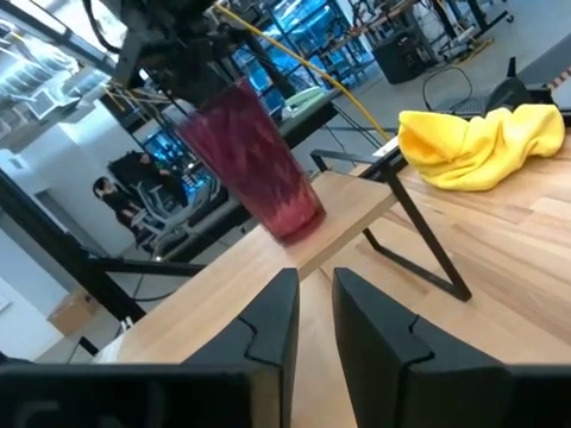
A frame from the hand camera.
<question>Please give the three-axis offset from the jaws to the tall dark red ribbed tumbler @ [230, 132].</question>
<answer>2.3 in left, 0.2 in up and 9.9 in forward</answer>
